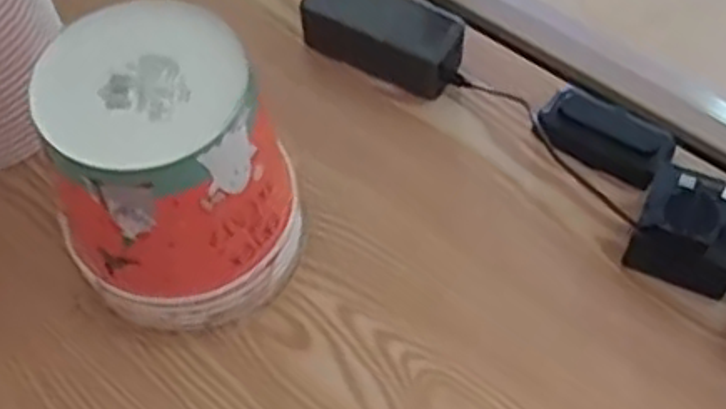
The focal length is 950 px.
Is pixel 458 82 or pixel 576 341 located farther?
pixel 458 82

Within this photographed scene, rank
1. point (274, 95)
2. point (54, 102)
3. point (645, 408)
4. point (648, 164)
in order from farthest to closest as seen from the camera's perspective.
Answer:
point (274, 95) > point (648, 164) > point (645, 408) > point (54, 102)

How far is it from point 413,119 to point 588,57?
167mm

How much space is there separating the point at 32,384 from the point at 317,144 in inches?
11.04

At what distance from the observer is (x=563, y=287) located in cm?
68.5

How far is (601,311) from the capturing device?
2.202ft

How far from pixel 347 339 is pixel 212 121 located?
19.5 centimetres

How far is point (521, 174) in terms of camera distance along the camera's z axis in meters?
0.738

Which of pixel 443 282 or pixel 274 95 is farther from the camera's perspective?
pixel 274 95

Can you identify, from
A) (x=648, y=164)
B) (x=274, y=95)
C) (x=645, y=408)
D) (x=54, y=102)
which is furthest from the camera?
(x=274, y=95)

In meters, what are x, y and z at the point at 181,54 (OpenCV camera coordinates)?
(-0.111, -0.091, 0.584)

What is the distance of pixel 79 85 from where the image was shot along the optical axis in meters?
0.574

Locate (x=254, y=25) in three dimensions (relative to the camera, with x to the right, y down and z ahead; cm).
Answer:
(-9.4, -15.5, 83.0)

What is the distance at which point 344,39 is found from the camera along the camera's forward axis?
2.538 ft

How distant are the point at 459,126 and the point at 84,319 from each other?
324 mm

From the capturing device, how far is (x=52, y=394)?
0.644 m

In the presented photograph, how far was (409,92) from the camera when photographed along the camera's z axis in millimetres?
780

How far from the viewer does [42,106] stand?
56.1 centimetres

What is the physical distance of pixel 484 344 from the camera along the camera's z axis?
2.158 feet

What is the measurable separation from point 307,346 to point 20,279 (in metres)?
0.216

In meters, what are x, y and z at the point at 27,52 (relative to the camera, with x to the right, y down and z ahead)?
(-0.251, -0.113, 0.721)

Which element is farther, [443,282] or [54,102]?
[443,282]

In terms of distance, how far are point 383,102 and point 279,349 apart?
0.233m
